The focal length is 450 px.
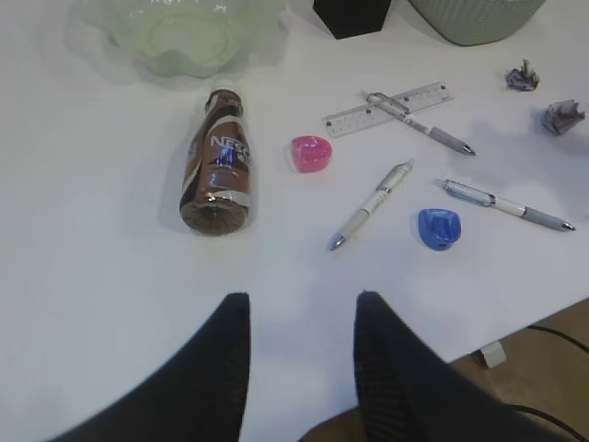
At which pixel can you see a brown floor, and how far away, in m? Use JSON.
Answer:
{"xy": [553, 367], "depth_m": 1.134}

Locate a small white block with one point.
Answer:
(491,354)

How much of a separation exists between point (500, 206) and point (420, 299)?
14.6 centimetres

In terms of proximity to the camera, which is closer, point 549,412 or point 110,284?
point 110,284

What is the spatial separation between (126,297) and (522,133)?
47.1cm

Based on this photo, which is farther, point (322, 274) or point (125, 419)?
point (322, 274)

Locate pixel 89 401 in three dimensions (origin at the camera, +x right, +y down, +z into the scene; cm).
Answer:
(-14.5, 13.8, 32.3)

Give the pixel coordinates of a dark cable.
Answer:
(564, 335)

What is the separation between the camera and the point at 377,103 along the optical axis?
0.527m

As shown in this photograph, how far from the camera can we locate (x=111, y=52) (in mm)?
516

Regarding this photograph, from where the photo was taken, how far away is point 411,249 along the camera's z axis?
16.99 inches

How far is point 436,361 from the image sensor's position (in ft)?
0.278

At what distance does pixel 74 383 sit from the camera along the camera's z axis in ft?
1.074

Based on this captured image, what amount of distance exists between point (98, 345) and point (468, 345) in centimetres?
29.9

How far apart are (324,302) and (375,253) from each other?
0.071 metres

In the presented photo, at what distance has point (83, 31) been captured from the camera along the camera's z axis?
0.526 meters

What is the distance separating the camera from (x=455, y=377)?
0.261ft

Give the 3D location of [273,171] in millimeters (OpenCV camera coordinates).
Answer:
(-22, -35, 458)

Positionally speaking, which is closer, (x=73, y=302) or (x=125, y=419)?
(x=125, y=419)

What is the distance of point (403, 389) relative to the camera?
2.96 inches
